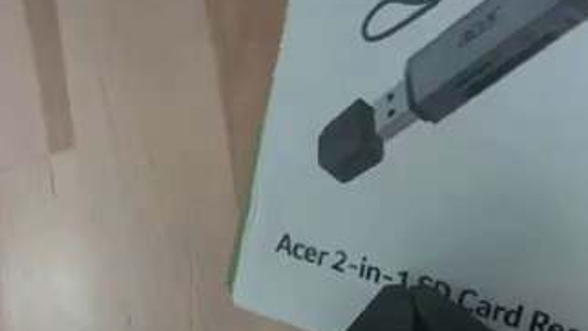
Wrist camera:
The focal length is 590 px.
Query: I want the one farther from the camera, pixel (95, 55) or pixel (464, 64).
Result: Pixel (95, 55) is further away.
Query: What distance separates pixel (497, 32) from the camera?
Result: The camera is 9.7 centimetres from pixel (497, 32).
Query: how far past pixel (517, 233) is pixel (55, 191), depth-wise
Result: Looks like 5.4 centimetres.
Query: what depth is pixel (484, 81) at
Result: Depth: 9.7 centimetres.
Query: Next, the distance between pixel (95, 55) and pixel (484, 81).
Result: Roughly 9.2 centimetres.
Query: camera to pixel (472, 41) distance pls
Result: Somewhere near 9.8 centimetres.
